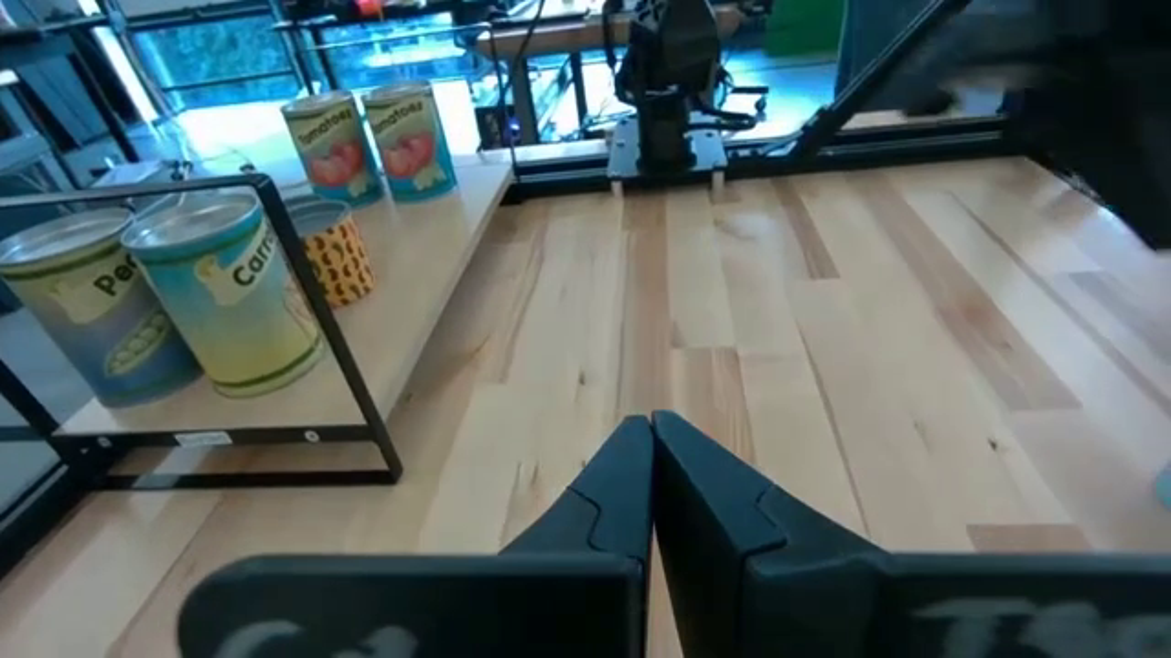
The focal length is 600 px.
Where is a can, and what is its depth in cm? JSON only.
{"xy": [205, 247], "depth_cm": 30.0}
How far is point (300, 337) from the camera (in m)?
0.355
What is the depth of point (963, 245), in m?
0.477
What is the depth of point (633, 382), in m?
0.387
